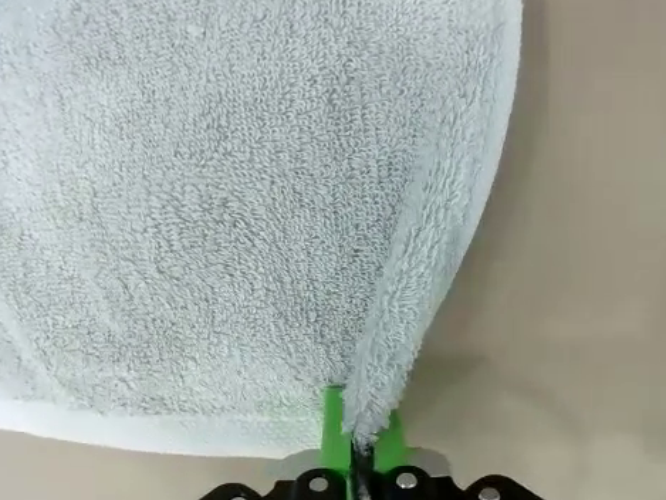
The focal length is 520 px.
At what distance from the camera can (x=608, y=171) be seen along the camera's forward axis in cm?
12.1

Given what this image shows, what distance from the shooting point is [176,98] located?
0.444 ft

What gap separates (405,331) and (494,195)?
42mm

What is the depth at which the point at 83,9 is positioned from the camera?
129mm

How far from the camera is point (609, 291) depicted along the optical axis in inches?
5.16

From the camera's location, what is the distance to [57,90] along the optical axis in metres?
0.139

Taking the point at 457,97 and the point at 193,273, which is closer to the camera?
the point at 457,97

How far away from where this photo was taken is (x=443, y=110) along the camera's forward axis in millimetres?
121

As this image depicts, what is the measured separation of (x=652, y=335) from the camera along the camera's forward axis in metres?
0.133

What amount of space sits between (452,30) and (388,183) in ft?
0.139

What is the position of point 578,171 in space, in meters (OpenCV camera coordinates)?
(0.063, -0.021, 0.123)

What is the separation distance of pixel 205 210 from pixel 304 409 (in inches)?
2.61

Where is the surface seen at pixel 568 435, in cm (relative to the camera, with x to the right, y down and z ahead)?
(7.6, 6.0, 14.8)

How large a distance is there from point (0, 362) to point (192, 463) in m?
0.088

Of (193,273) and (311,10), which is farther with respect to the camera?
(193,273)

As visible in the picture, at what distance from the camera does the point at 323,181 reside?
13.6 centimetres

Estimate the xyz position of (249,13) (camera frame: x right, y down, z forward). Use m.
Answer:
(-0.022, -0.062, 0.125)

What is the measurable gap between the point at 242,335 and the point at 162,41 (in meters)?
0.087

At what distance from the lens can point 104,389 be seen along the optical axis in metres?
0.167

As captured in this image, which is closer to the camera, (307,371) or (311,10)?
(311,10)

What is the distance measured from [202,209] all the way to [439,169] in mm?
67
